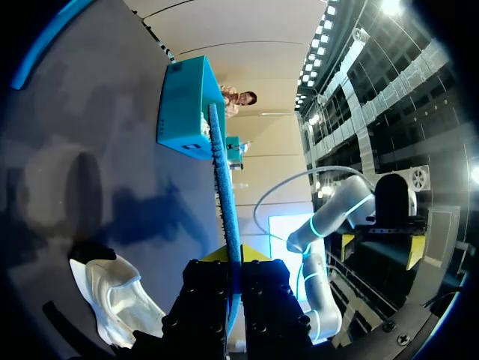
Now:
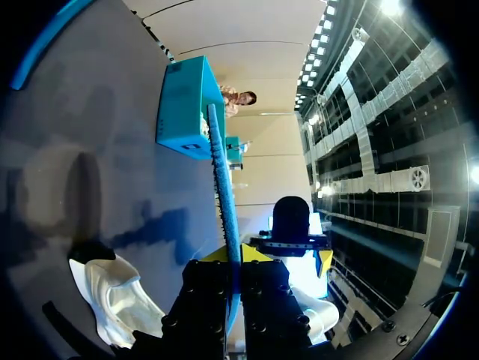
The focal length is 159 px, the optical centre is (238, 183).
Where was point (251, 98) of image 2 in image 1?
[251, 98]
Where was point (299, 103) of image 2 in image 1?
[300, 103]
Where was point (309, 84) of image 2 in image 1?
[309, 84]
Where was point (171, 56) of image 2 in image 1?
[172, 56]
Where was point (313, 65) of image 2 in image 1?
[313, 65]
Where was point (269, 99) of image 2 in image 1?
[270, 99]
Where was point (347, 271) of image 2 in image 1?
[347, 271]
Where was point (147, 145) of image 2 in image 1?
[147, 145]
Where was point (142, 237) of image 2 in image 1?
[143, 237]
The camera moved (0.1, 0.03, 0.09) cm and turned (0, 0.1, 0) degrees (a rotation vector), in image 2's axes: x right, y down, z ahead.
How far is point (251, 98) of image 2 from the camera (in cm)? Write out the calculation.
In image 1: (251, 98)
Lens distortion: too large to triangulate
Estimated depth ≈ 178.2 cm
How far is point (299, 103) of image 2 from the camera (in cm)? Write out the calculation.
In image 1: (300, 103)
Lens distortion: too large to triangulate
Estimated depth ≈ 608.7 cm
